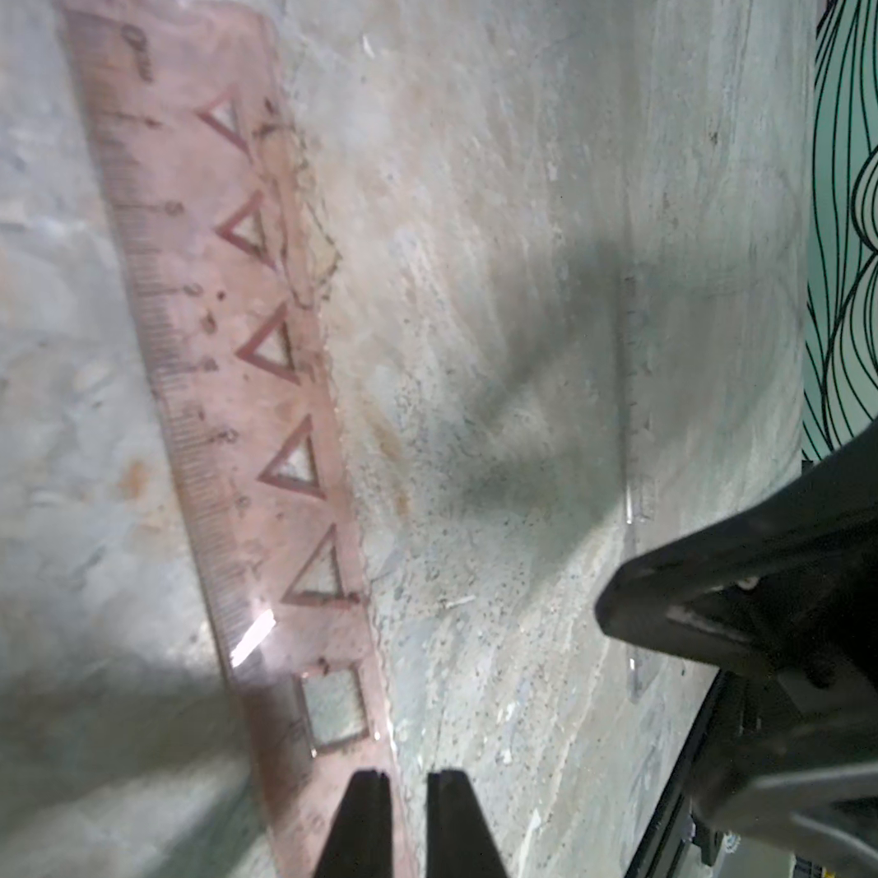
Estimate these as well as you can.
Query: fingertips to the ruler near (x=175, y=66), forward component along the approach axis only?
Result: 0.031 metres.
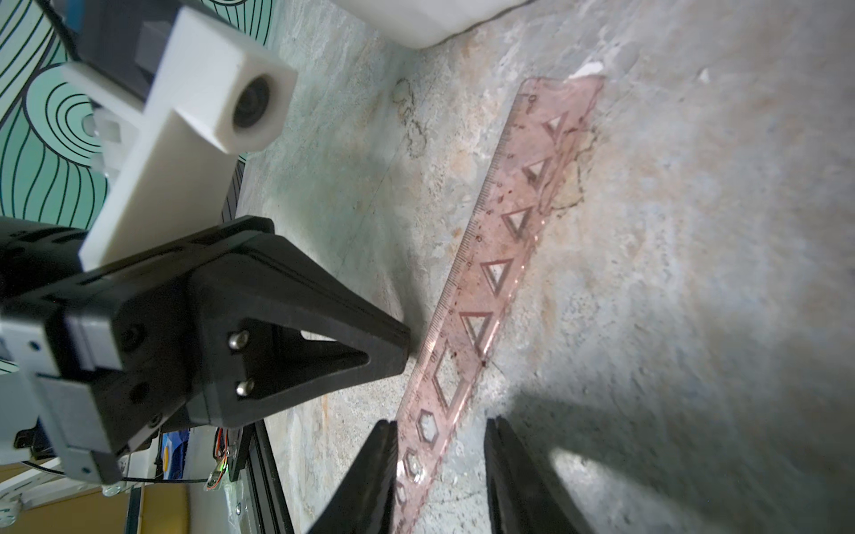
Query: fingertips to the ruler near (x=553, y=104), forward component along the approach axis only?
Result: 0.044 metres.
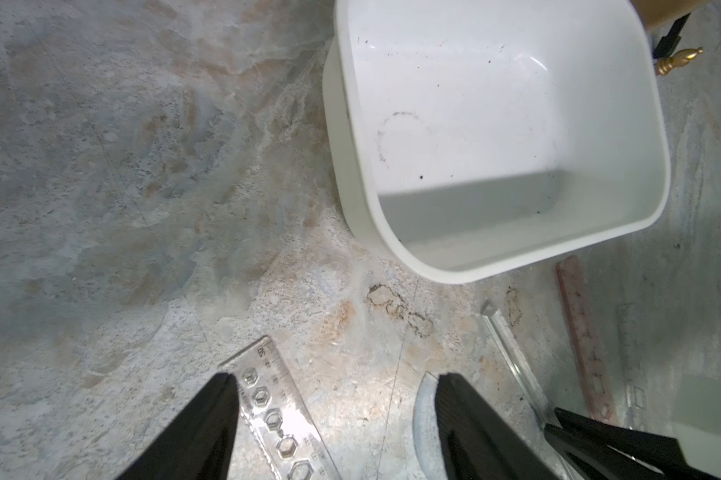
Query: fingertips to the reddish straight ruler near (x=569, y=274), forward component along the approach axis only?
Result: 0.152 metres.
